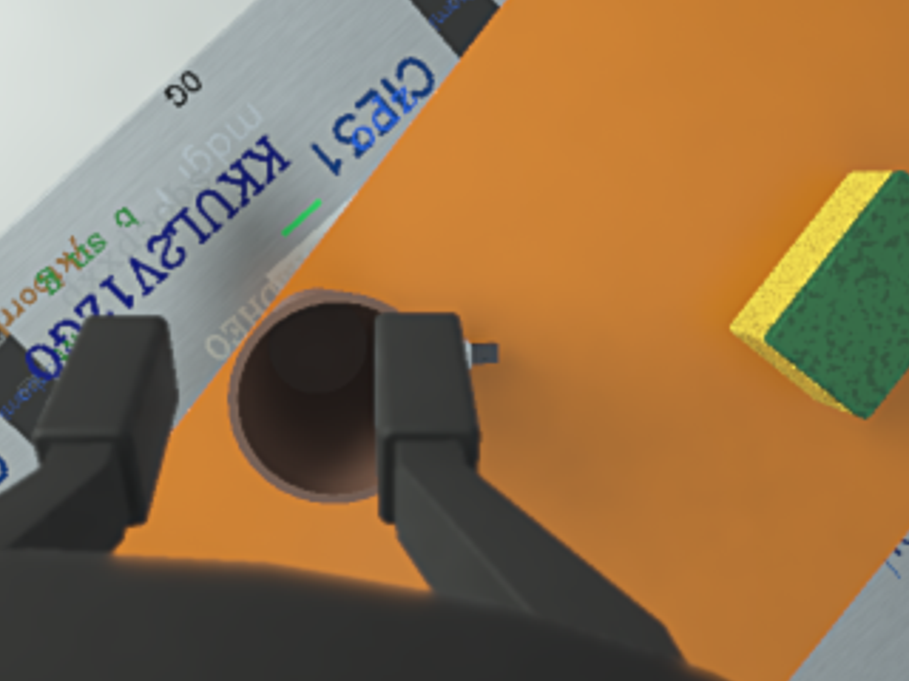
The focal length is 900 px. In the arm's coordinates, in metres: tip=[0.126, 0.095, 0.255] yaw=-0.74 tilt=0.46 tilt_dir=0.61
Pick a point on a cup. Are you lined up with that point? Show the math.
Cup: pixel (311, 395)
Where the gripper would land: (266, 235)
Gap right in the picture ≈ 0.017 m
Gap up in the picture ≈ -0.066 m
Picture right, in the arm's axes = (cos(yaw), sin(yaw)) = (cos(-0.74), sin(-0.74)) = (0.738, -0.674)
Picture up, in the arm's axes = (-sin(yaw), cos(yaw)) = (0.674, 0.738)
Move = gap right × picture right + gap up × picture up = 0.017 × (0.738, -0.674) + (-0.066) × (0.674, 0.738) = (-0.032, -0.060) m
Target = tip + move = (0.126, 0.095) + (-0.032, -0.060) = (0.094, 0.035) m
Distance to move = √((-0.032)² + (-0.060)²) = 0.068 m
Lined up (within 0.02 m)? 0.068 ≥ 0.02, so no
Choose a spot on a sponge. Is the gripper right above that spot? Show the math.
Sponge: pixel (864, 290)
Where the gripper would land: (266, 235)
Gap right in the picture ≈ 0.237 m
Gap up in the picture ≈ -0.026 m
Picture right, in the arm's axes = (cos(yaw), sin(yaw)) = (cos(-0.74), sin(-0.74)) = (0.738, -0.674)
Picture up, in the arm's axes = (-sin(yaw), cos(yaw)) = (0.674, 0.738)
Move = gap right × picture right + gap up × picture up = 0.237 × (0.738, -0.674) + (-0.026) × (0.674, 0.738) = (0.157, -0.179) m
Target = tip + move = (0.126, 0.095) + (0.157, -0.179) = (0.283, -0.084) m
Distance to move = √(0.157² + (-0.179)²) = 0.238 m
Lined up (within 0.02 m)? 0.238 ≥ 0.02, so no
